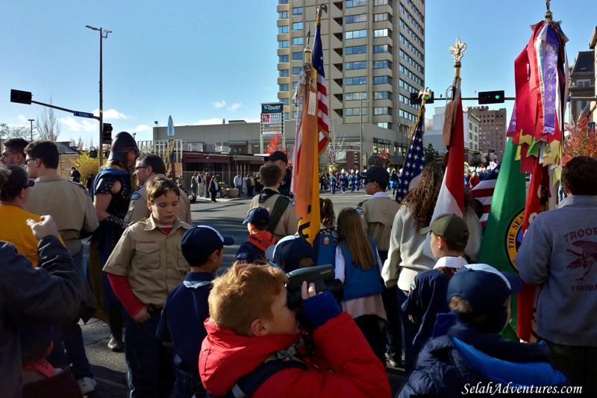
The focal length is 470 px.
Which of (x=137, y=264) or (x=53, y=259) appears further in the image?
(x=137, y=264)

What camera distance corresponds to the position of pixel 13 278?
1.91m

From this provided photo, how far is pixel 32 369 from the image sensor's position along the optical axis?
2348 millimetres

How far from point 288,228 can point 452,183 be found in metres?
1.84

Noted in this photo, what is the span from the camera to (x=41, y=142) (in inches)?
178

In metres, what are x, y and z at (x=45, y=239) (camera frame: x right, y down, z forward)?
(-1.20, 0.19, 2.25)

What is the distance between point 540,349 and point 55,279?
6.63 feet

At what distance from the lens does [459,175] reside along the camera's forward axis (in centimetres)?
387

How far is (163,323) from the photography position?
9.27 ft

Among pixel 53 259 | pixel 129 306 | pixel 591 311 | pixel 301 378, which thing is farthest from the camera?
pixel 129 306

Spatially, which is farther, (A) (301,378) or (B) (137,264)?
(B) (137,264)

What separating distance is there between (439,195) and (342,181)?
40.2m

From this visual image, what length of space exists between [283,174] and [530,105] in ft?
10.6

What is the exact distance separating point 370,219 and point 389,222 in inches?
8.1

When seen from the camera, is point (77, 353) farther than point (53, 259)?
Yes

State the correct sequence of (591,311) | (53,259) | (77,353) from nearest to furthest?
(53,259), (591,311), (77,353)

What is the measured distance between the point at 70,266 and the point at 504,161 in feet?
10.9

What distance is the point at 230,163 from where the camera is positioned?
46.1 m

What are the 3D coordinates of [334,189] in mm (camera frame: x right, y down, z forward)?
(3219, -863, 42188)

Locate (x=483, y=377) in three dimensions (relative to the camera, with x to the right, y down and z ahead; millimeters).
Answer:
(701, 677, 1800)

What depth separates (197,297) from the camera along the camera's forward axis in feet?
8.71

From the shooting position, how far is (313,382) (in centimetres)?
171

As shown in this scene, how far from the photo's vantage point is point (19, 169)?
120 inches
